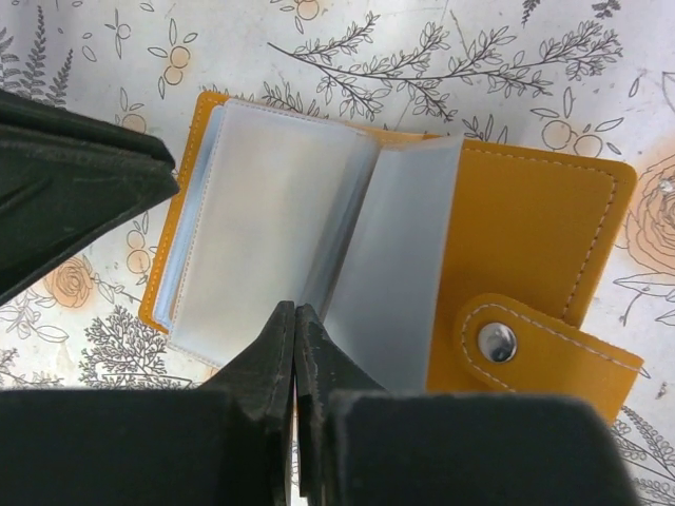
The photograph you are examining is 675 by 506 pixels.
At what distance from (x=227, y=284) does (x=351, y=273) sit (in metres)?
0.05

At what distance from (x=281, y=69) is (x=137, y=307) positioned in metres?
0.12

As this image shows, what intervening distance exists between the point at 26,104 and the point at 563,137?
170 millimetres

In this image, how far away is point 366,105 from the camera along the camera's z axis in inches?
6.83

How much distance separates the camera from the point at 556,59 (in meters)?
0.16

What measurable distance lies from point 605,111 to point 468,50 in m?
0.05

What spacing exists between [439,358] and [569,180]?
54 mm

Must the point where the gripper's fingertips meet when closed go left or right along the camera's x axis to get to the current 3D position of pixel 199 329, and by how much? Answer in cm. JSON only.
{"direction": "left", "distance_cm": 3.8}

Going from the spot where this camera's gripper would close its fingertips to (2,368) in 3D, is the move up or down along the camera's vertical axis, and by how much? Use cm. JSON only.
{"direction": "down", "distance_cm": 4.2}

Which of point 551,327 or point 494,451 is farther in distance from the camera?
point 551,327

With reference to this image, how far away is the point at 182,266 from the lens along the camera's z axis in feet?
0.57

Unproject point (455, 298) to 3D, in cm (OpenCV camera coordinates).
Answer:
(3.1, 1.2, 12.3)

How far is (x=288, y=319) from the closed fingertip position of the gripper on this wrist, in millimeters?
24

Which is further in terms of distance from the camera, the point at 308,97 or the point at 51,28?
the point at 51,28

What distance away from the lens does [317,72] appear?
0.18m

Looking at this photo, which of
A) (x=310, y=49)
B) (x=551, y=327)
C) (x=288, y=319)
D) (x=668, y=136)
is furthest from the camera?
(x=310, y=49)

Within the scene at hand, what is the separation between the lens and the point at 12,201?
0.12 metres

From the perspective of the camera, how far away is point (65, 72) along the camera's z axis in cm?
20.3

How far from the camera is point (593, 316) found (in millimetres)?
162

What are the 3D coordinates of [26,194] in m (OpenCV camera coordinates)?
(-0.087, -0.016, 0.120)

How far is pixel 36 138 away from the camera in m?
0.12

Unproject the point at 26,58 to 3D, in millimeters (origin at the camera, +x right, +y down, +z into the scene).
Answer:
(-150, -94, 207)

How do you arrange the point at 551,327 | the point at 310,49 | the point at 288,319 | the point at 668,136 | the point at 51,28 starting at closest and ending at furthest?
the point at 551,327, the point at 288,319, the point at 668,136, the point at 310,49, the point at 51,28

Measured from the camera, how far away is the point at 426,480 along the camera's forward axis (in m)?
0.03

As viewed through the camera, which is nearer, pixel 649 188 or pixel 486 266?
pixel 486 266

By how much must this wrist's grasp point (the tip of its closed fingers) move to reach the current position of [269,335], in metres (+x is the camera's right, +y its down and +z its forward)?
(-0.003, 0.000, -0.039)

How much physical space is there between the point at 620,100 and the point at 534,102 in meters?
0.03
